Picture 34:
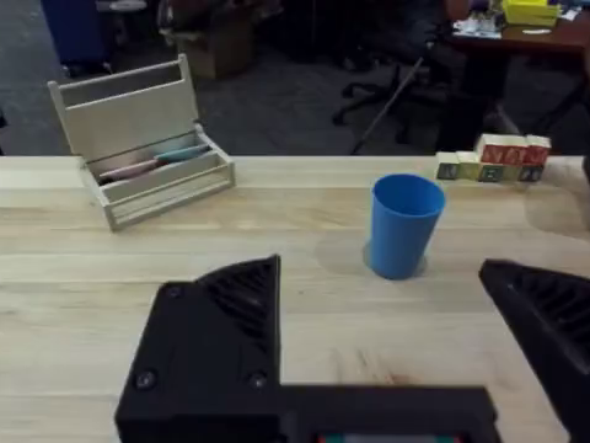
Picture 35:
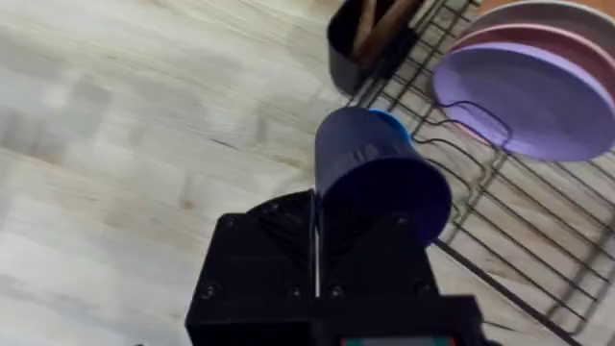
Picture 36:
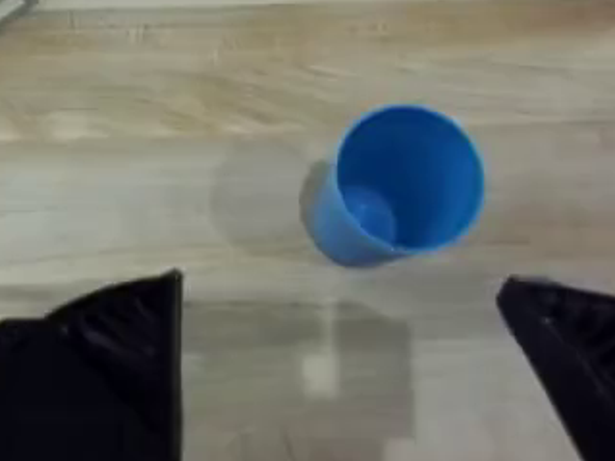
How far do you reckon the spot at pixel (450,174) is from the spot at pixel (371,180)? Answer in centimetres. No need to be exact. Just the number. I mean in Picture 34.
12

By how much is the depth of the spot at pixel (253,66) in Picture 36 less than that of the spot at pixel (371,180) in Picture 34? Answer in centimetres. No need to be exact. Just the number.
19

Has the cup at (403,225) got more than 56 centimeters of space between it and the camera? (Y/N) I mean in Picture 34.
N.

